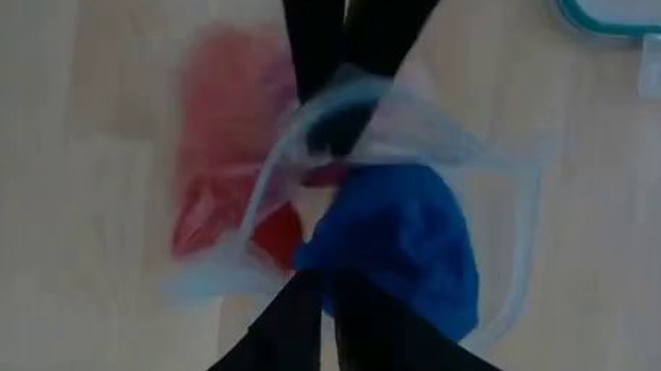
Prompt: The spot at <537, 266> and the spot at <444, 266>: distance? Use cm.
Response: Around 17.6 cm, point to point.

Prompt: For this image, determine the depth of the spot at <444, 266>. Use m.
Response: Its depth is about 0.108 m.

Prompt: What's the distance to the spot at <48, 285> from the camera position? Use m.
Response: Roughly 0.213 m from the viewpoint.

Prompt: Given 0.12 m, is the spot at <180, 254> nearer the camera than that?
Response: No.

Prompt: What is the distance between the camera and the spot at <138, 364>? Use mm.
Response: 220 mm from the camera.

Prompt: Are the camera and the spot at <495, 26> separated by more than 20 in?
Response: No.

